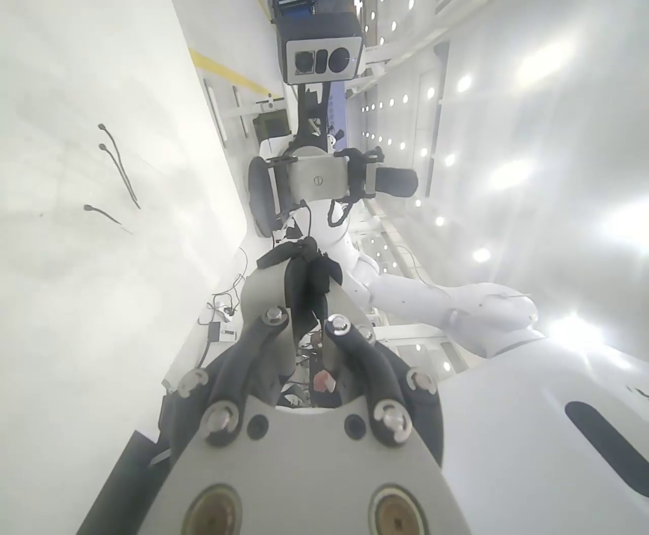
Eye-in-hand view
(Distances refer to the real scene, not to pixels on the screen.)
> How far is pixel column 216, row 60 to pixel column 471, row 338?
276.8 centimeters
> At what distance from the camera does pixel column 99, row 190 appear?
25.7 centimeters
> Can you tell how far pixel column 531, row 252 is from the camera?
354.8 centimeters
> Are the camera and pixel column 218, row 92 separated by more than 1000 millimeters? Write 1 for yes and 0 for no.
1
